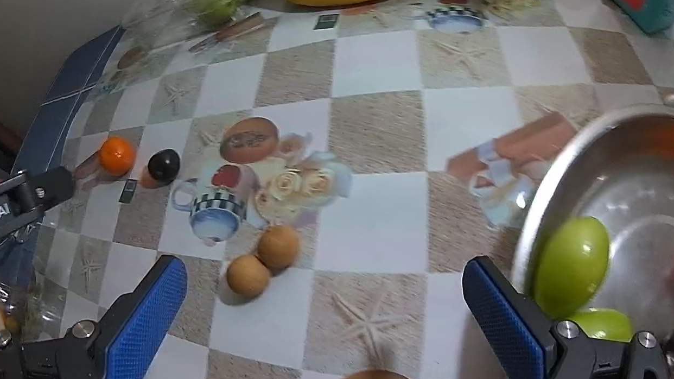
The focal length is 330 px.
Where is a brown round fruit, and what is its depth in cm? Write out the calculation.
Location: (280, 242)
Edge pixels: (264, 231), (293, 261)
Apparent size = √((293 − 264)² + (261 − 231)²) = 42 px
True size ≈ 2.4 cm
Distance = focal length × true size ÷ apparent size = 330 × 2.4 ÷ 42 = 18.9 cm
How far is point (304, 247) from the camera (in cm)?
19.7
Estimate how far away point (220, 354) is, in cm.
18.0
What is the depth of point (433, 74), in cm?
22.1
